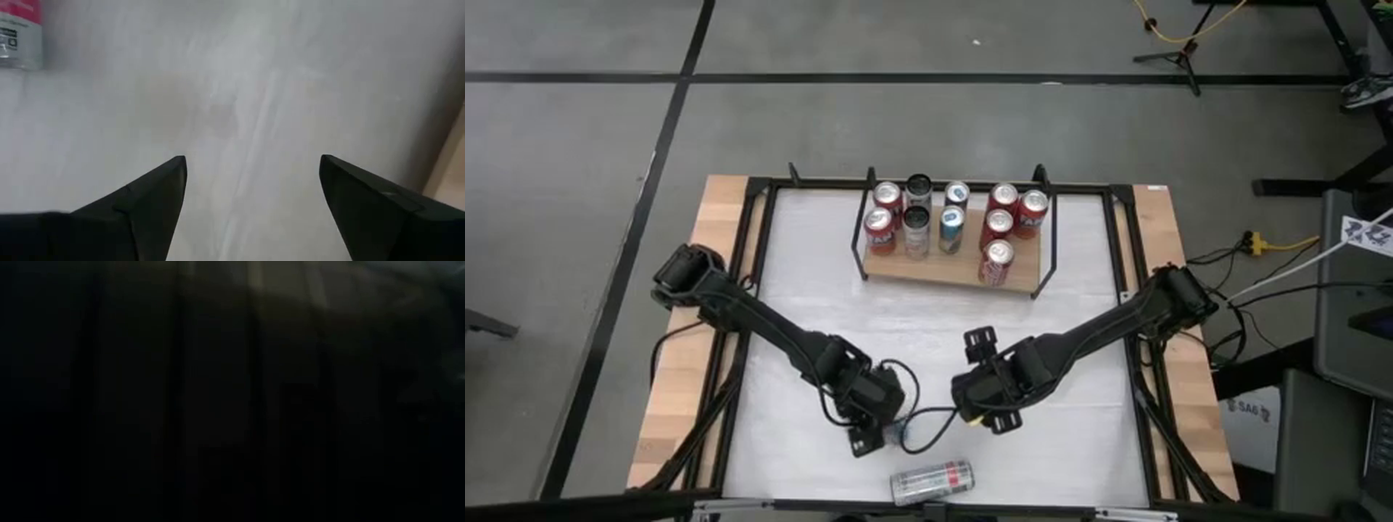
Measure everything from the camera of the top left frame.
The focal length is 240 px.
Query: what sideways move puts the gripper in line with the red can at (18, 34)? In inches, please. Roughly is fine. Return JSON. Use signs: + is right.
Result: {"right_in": -6}
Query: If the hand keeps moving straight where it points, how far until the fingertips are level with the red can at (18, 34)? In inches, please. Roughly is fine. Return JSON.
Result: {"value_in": 2}
